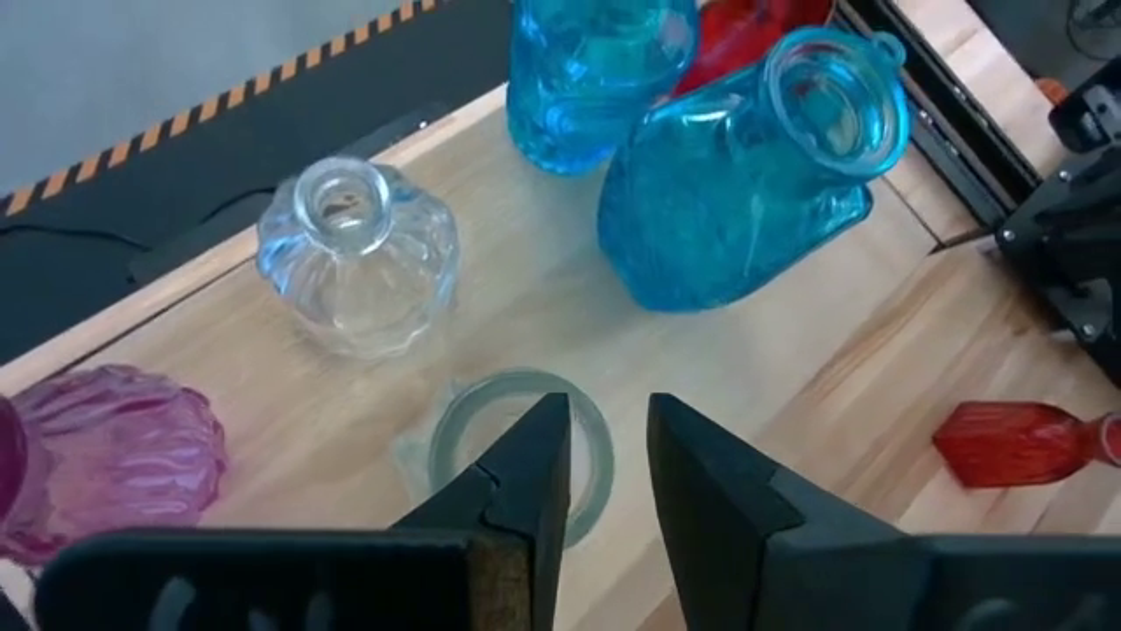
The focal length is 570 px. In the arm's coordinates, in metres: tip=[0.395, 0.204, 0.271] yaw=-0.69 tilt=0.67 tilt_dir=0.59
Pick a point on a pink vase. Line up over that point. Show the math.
Pink vase: at (109, 460)
Going straight down, the gripper lands at: (519, 457)
Gap right in the image ≈ -0.118 m
Gap up in the image ≈ -0.005 m
Image right, in the arm's axes = (cos(yaw), sin(yaw)) = (cos(-0.69), sin(-0.69)) = (0.771, -0.637)
Image up, in the arm's axes = (-sin(yaw), cos(yaw)) = (0.637, 0.771)
Move = gap right * image right + gap up * image up = -0.118 * (0.771, -0.637) + (-0.005) * (0.637, 0.771) = (-0.094, 0.071) m
Target = tip + move = (0.395, 0.204) + (-0.094, 0.071) = (0.301, 0.275) m
Length of the move = sqrt((-0.094)^2 + 0.071^2) = 0.118 m
Lined up already (within 0.02 m)? 0.118 >= 0.02, so no
